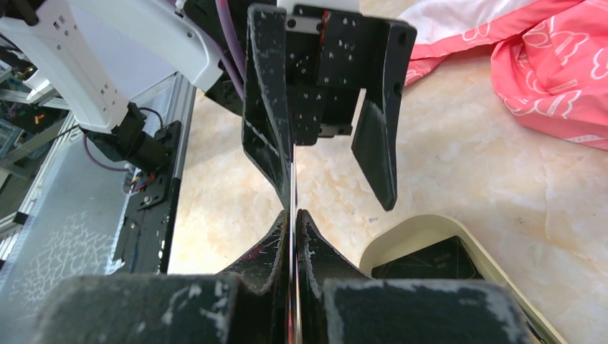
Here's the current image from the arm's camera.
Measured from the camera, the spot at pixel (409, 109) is 0.39 meters away.
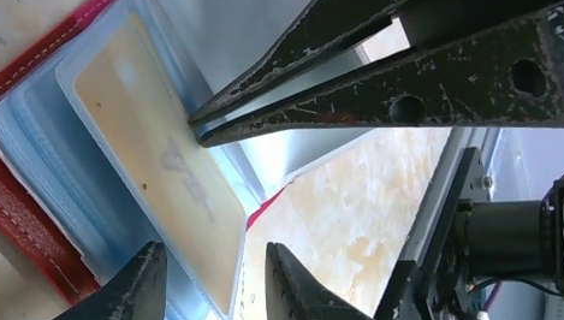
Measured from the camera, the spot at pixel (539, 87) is 0.10 meters away.
